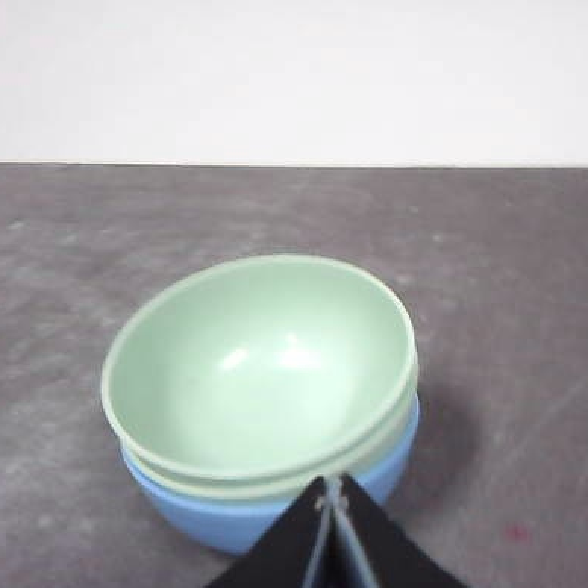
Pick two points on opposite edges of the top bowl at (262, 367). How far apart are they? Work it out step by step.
Physical span ≈ 13.0 cm
Opposite edges: (105, 408), (411, 330)
Apparent span = √((411 − 105)² + (408 − 330)²) = 316 px
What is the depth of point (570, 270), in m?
0.517
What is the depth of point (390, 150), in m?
0.729
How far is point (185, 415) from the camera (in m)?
0.345
